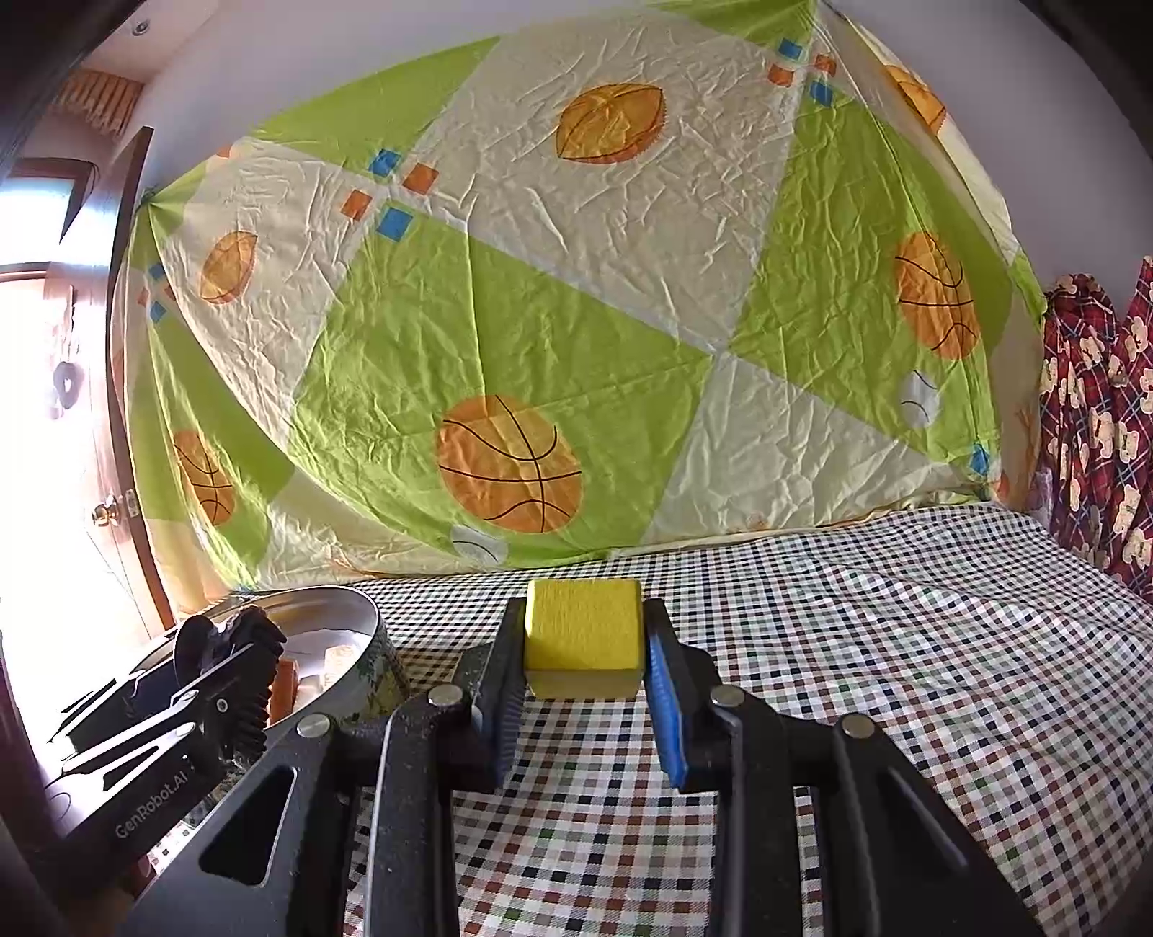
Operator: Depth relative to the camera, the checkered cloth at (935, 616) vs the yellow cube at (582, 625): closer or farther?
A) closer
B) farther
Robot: B) farther
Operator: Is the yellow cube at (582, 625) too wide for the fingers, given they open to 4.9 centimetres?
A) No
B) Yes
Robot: A) No
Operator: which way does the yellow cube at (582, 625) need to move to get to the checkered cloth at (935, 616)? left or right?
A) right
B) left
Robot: A) right
